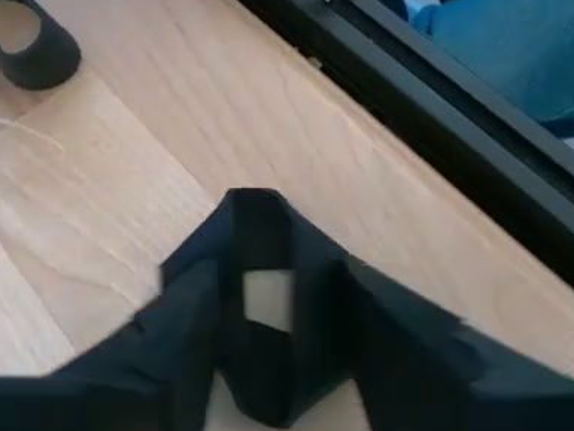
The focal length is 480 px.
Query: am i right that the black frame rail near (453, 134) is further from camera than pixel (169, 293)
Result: Yes
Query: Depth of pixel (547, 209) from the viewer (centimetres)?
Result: Around 11.2 centimetres
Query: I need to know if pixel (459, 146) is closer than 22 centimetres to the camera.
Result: Yes
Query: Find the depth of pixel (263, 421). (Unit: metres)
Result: Around 0.091 metres
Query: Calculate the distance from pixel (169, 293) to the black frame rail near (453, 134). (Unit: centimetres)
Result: Around 7.5 centimetres
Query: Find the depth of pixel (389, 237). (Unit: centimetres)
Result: Around 11.1 centimetres
